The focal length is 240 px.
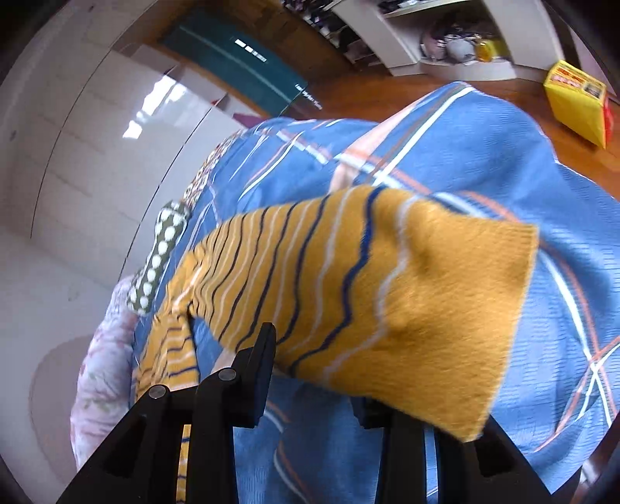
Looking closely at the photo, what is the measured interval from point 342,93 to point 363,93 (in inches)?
11.66

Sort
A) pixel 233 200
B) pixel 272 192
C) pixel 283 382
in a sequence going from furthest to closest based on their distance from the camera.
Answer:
pixel 233 200, pixel 272 192, pixel 283 382

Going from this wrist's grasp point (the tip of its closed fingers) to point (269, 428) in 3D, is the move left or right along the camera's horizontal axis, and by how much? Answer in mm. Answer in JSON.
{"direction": "left", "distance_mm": 29}

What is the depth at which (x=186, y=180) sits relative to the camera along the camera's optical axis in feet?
6.108

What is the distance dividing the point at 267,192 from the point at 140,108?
213.1cm

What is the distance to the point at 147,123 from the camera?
4.666ft

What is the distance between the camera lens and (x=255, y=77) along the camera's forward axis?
7.114 feet

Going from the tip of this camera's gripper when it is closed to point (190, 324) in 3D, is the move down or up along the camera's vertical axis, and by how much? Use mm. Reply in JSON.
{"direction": "down", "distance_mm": 48}

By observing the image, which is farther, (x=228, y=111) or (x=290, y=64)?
(x=290, y=64)

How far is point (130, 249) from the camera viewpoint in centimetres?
185.5

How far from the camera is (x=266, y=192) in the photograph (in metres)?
0.282

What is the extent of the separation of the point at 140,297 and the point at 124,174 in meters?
1.637

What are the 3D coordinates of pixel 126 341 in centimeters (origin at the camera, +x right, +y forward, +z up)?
(-76.2, 76.4, -31.6)

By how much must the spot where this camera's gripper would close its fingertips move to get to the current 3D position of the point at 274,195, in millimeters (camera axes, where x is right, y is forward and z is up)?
(-36, 131, 117)

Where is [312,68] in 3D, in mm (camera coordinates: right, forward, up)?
(77, 2018, 2267)

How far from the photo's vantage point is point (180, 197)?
1.898m

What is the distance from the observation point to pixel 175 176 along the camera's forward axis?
5.871 ft

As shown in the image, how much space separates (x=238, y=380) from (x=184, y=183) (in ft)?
7.340

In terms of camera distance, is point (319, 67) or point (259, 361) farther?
point (319, 67)

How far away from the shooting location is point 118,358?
0.669 meters

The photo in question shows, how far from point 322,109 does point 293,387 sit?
6.642 ft

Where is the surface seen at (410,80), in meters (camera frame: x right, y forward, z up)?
(0.633, 1.004, 1.125)

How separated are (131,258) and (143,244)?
21.0cm

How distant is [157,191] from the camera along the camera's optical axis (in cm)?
176.8

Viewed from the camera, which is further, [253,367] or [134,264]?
[134,264]

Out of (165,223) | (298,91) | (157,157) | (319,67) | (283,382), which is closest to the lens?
(283,382)

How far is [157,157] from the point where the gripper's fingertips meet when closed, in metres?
2.215
